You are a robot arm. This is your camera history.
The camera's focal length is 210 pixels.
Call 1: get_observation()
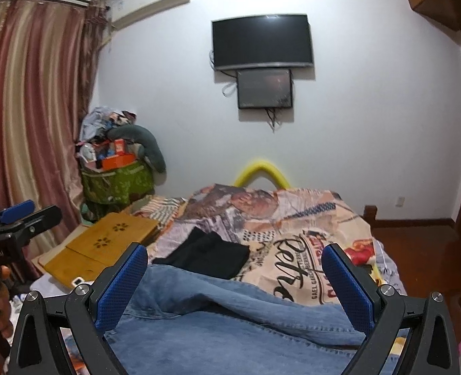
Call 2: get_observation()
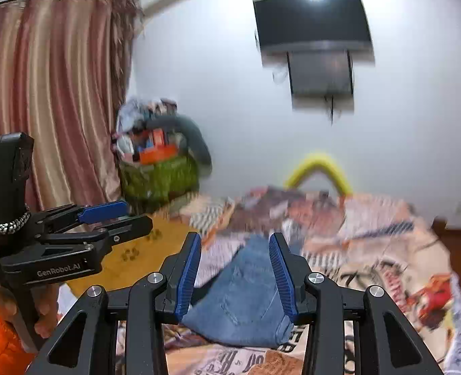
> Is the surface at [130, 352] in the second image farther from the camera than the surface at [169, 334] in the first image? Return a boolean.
false
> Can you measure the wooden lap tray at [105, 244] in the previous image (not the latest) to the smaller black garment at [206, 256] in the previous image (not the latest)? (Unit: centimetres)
about 44.5 centimeters
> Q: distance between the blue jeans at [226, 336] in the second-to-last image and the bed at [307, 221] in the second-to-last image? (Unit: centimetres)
about 52.8 centimeters
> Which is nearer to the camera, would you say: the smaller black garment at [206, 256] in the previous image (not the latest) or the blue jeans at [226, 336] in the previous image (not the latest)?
the blue jeans
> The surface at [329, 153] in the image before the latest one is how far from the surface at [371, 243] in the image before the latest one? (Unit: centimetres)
about 105.2 centimeters
